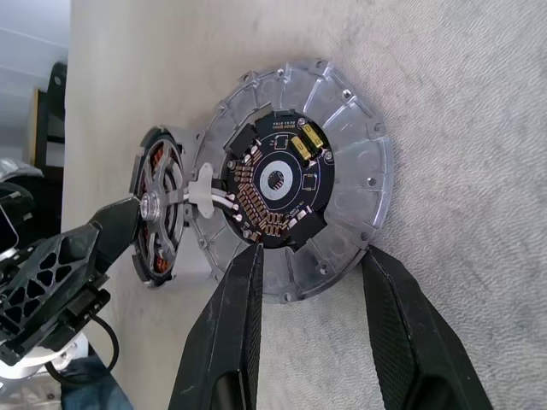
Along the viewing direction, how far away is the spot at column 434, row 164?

10.1 cm, roughly.

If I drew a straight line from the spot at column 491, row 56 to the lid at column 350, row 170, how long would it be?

That's roughly 4.9 cm.

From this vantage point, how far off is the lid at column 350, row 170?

I'd say 10.6 cm.

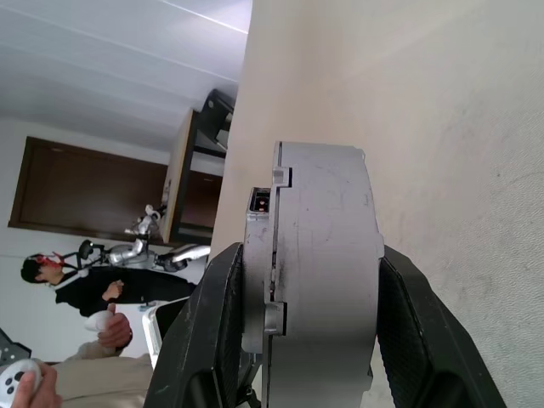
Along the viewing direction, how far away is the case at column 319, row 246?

7.9 cm, roughly.

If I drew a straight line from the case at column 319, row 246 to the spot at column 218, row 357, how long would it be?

That's roughly 3.3 cm.

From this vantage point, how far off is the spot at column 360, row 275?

I'd say 7.7 cm.

